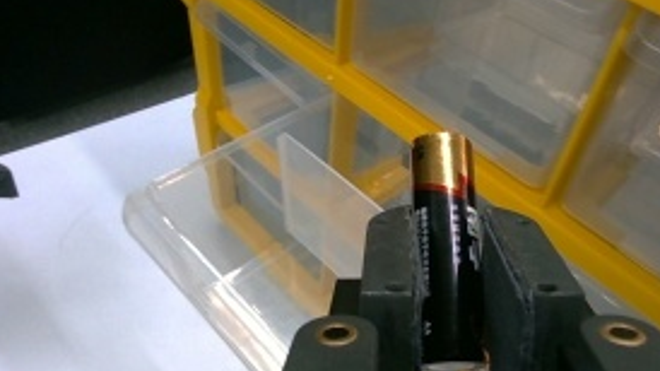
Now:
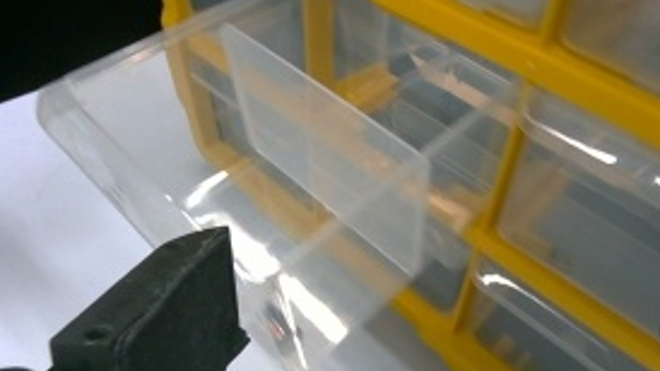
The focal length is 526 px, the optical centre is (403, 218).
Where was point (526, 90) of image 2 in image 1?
hidden
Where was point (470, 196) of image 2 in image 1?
hidden
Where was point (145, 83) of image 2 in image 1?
[184, 195]
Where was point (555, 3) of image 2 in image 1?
[556, 175]
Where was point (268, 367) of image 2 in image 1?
out of view
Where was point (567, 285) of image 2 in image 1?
out of view
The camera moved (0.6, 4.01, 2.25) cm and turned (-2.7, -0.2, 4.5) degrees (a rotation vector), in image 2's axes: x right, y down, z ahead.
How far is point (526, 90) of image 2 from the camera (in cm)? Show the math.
In image 1: hidden, so can't triangulate
Depth: about 18.7 cm
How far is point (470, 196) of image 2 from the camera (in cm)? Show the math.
In image 1: hidden, so can't triangulate
Depth: about 23.4 cm
